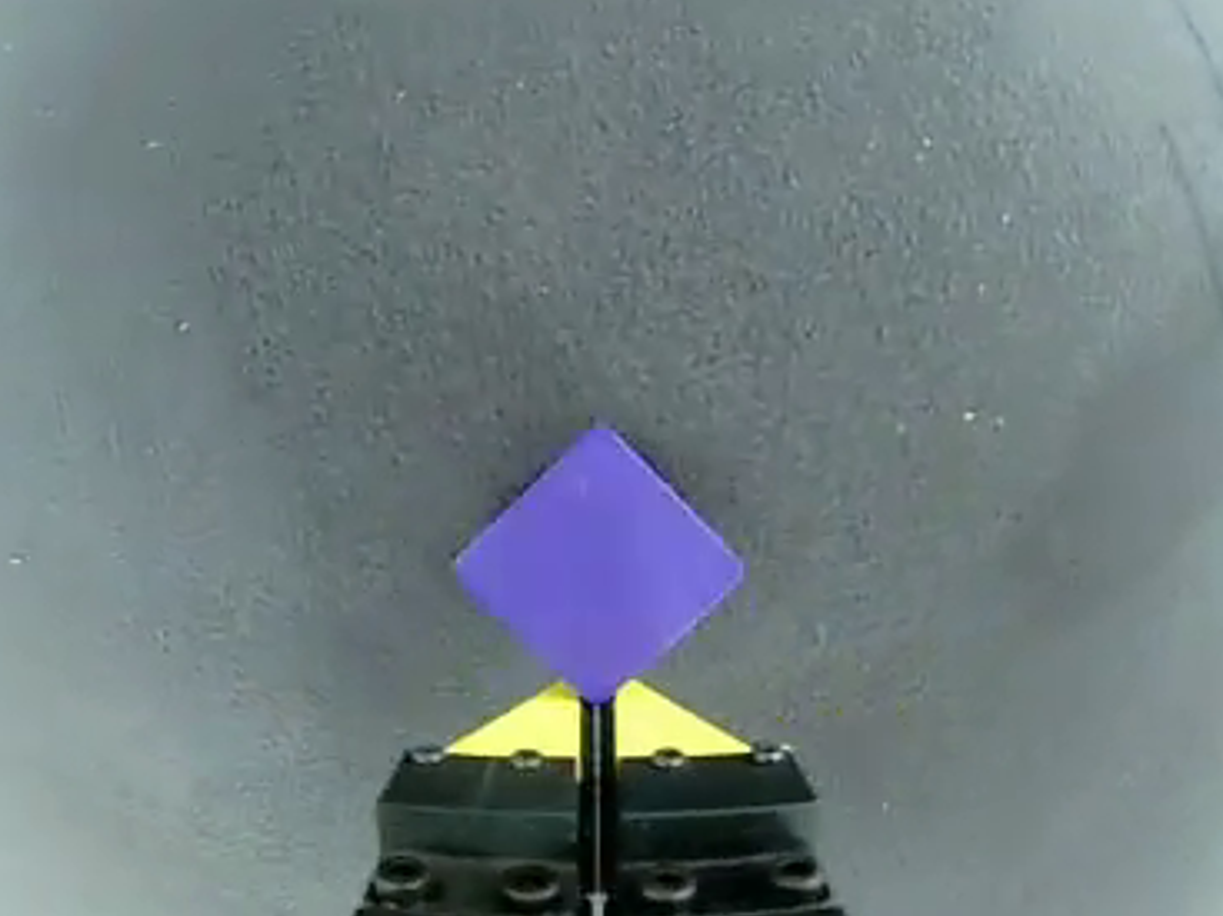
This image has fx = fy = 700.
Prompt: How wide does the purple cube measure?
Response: 3.1 cm

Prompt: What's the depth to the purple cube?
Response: 9.6 cm

